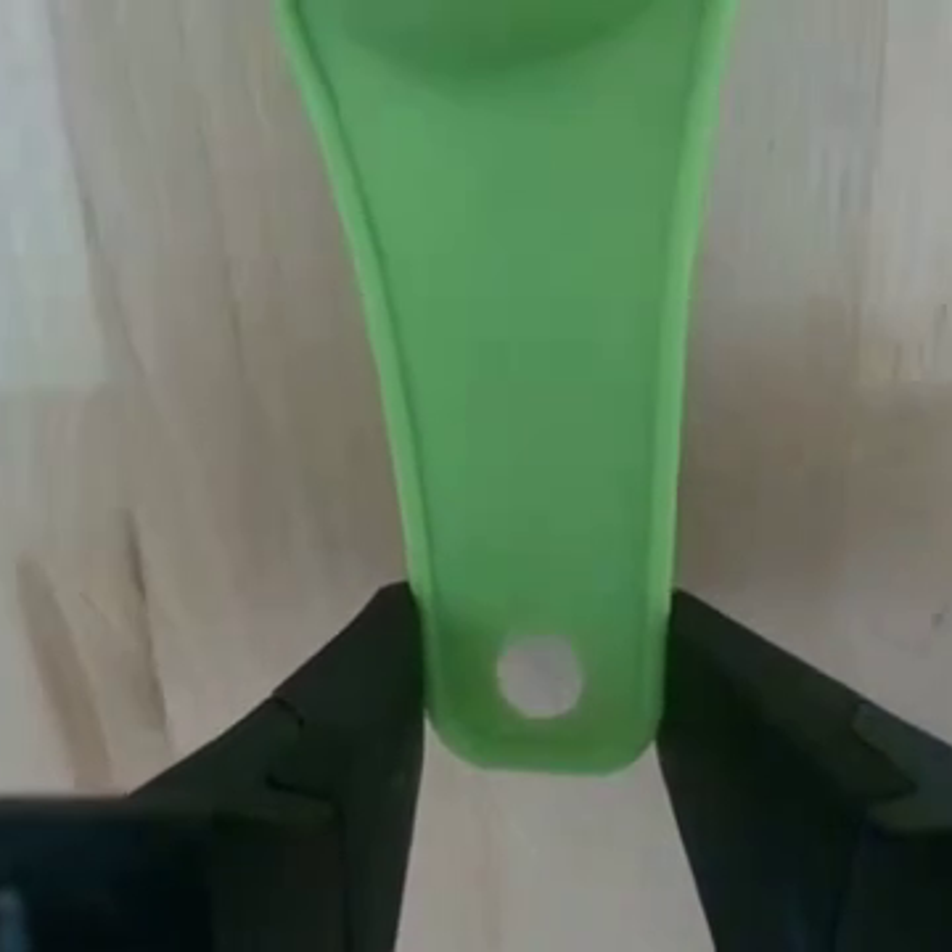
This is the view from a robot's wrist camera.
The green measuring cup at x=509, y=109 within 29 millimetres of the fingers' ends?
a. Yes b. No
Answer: b
